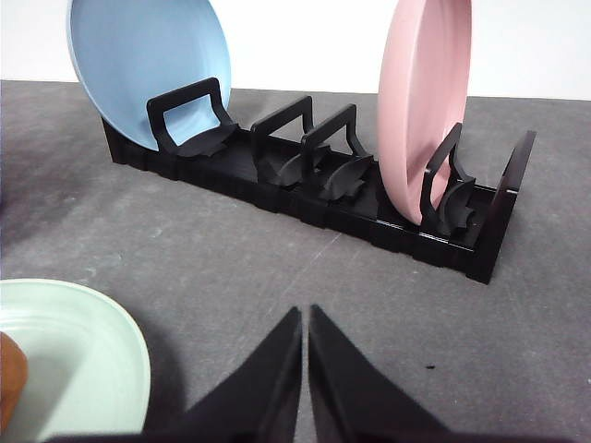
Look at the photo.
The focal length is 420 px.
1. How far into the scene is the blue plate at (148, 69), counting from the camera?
17.6 inches
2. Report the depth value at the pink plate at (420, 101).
14.4 inches
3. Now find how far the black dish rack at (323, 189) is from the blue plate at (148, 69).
9.4 inches
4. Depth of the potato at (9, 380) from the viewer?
8.0 inches
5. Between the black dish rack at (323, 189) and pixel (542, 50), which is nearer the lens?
The black dish rack at (323, 189)
